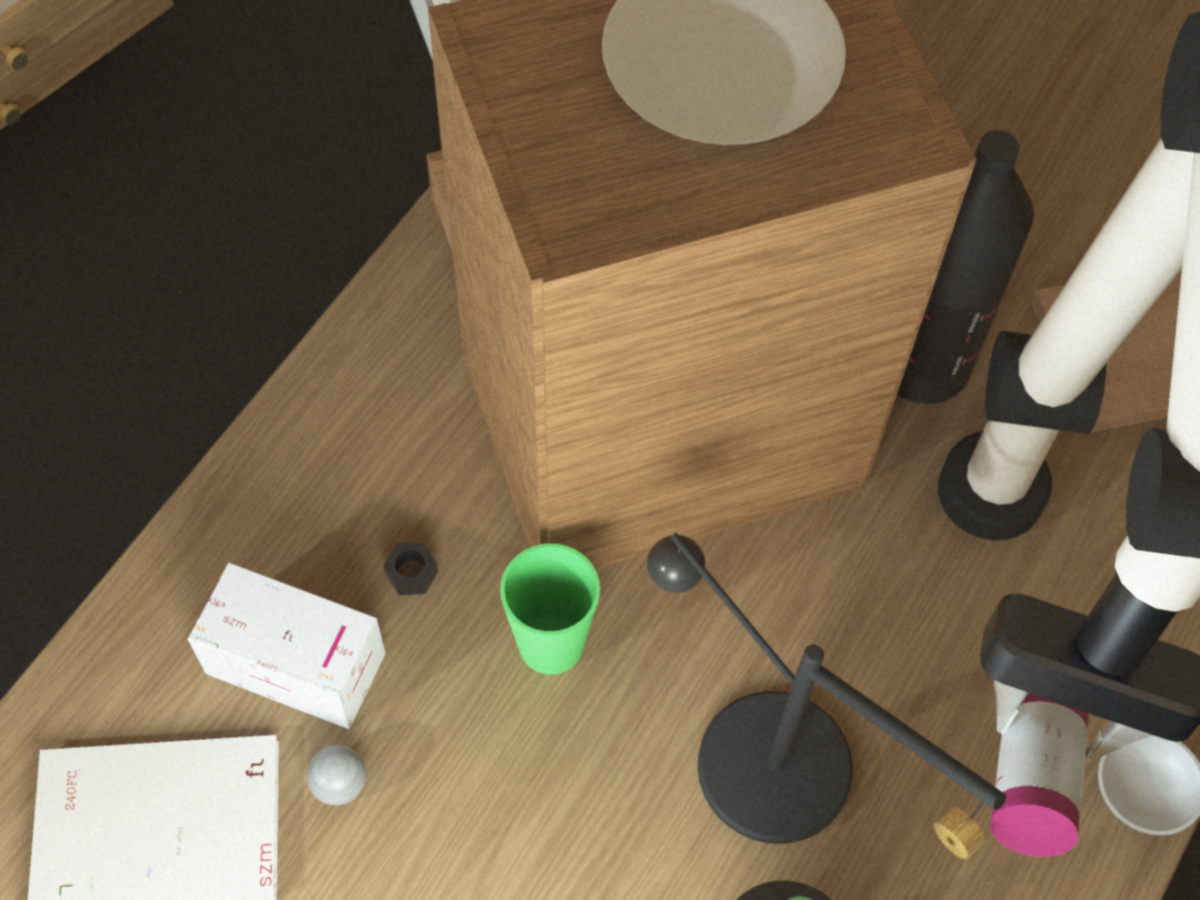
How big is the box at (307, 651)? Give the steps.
Actual span ≈ 14.4 cm
Endpoints: (202, 611), (373, 677)
Apparent span = √((373 - 202)² + (677 - 611)²) = 183 px
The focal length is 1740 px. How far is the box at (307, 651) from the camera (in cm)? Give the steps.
Depth = focal length · actual span / apparent span = 1740 · 14.4 / 183 = 136.9 cm
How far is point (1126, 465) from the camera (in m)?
1.513
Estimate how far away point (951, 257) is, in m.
1.345
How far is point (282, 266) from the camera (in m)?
2.344
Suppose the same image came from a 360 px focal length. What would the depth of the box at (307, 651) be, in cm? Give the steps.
Depth = focal length · actual span / apparent span = 360 · 14.4 / 183 = 28.3 cm
